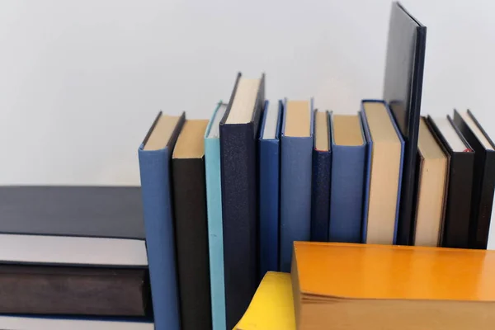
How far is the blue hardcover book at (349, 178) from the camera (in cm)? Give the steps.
Opposite edges: (349, 114), (346, 242)
Physical span ≈ 11.8 cm
Span in pixels = √((349 − 346)² + (242 − 114)²) = 128 px
Focal length ≈ 510 px
Depth = focal length × physical span / span in pixels = 510 × 11.8 / 128 = 47.0 cm
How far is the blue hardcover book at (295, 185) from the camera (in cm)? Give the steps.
Opposite edges: (292, 100), (289, 270)
Physical span ≈ 15.8 cm
Span in pixels = √((292 − 289)² + (270 − 100)²) = 170 px
Depth = focal length × physical span / span in pixels = 510 × 15.8 / 170 = 47.4 cm
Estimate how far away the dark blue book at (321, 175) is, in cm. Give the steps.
Opposite edges: (323, 112), (320, 241)
Physical span ≈ 12.1 cm
Span in pixels = √((323 − 320)² + (241 − 112)²) = 129 px
Depth = focal length × physical span / span in pixels = 510 × 12.1 / 129 = 47.8 cm
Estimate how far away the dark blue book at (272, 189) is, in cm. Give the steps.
Opposite edges: (270, 101), (267, 271)
Physical span ≈ 16.2 cm
Span in pixels = √((270 − 267)² + (271 − 101)²) = 170 px
Depth = focal length × physical span / span in pixels = 510 × 16.2 / 170 = 48.6 cm
